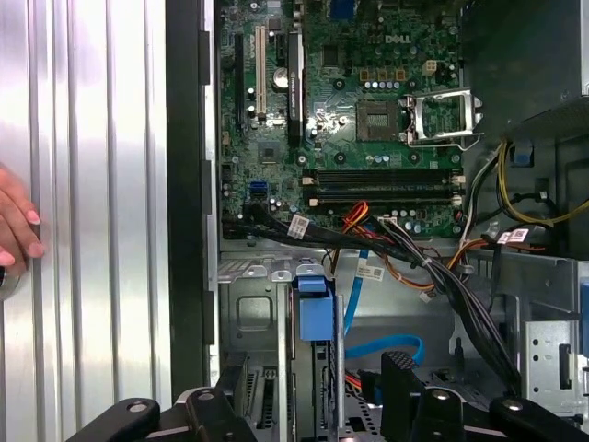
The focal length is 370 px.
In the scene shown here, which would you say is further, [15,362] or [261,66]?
[15,362]

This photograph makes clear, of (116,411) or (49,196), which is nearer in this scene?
(116,411)

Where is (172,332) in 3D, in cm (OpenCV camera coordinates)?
(-6.8, 6.1, 20.6)

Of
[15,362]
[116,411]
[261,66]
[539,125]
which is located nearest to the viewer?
[116,411]

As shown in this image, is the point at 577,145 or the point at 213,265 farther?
the point at 577,145

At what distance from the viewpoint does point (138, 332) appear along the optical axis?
1.248 feet

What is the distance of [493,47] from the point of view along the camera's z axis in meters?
0.325

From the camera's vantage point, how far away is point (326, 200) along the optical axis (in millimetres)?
347

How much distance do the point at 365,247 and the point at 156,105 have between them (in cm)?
26.0

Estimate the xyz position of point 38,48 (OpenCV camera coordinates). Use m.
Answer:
(-0.264, -0.184, 0.376)

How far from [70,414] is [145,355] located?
0.329 feet

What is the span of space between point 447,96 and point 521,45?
76mm

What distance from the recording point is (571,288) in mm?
232

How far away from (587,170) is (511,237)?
0.133 m

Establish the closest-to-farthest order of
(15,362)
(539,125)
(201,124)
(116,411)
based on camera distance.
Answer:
(116,411) < (201,124) < (539,125) < (15,362)

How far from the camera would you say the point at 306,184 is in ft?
1.162

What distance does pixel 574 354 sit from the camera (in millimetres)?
227

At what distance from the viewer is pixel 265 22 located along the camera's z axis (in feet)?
1.192

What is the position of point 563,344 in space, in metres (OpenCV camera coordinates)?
(0.170, 0.075, 0.226)

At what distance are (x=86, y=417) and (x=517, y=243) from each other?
45.0cm

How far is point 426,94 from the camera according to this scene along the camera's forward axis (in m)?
0.356

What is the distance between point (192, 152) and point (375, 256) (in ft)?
0.644

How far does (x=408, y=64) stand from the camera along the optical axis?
0.368m
